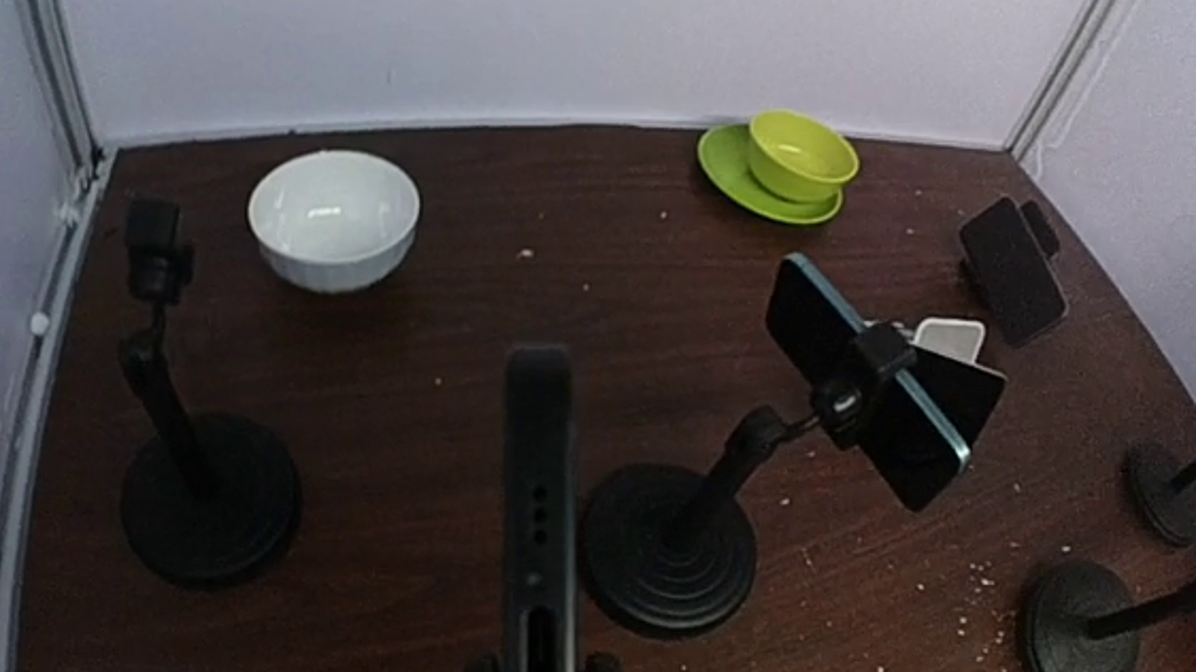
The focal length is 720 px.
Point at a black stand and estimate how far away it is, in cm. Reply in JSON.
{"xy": [209, 509], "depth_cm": 37.2}
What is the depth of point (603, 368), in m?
0.503
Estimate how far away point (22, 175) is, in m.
0.487
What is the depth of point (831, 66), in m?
0.734
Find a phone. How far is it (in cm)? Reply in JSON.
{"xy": [541, 647], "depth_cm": 6.9}
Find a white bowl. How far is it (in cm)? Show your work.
Position in the image: (333, 215)
Edges: (250, 222), (416, 222)
Size in the image = 416 - 250 = 166 px
True size ≈ 11.7 cm
Distance = focal length × true size / size in the image = 720 × 11.7 / 166 = 50.7 cm
